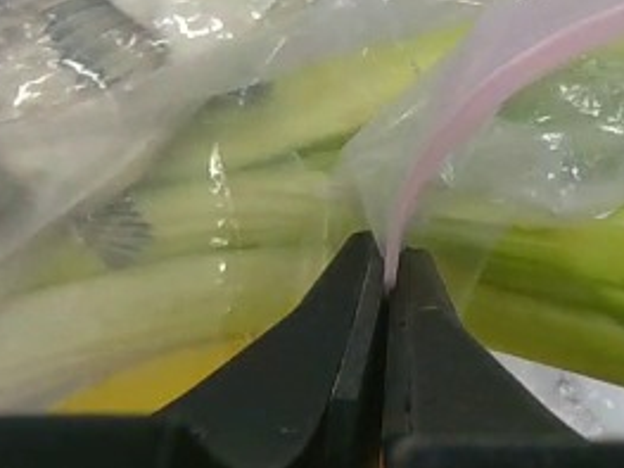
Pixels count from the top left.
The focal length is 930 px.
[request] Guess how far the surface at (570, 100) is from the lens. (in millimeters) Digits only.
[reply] 135
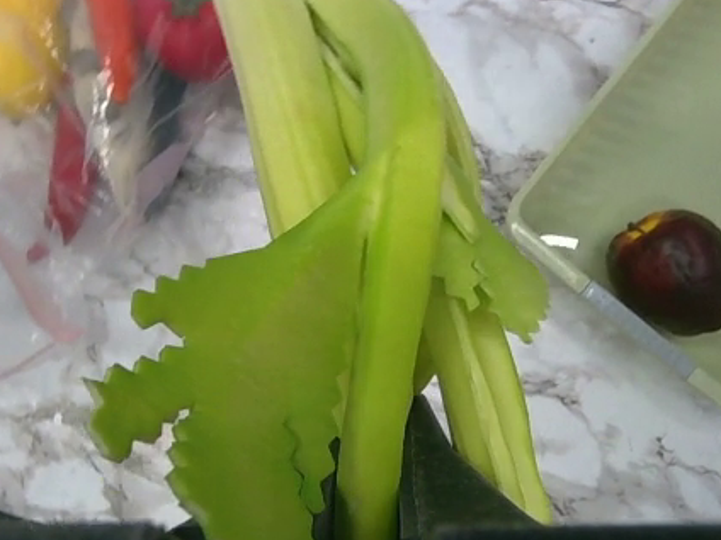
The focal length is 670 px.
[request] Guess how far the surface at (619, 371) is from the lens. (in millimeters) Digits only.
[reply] 452
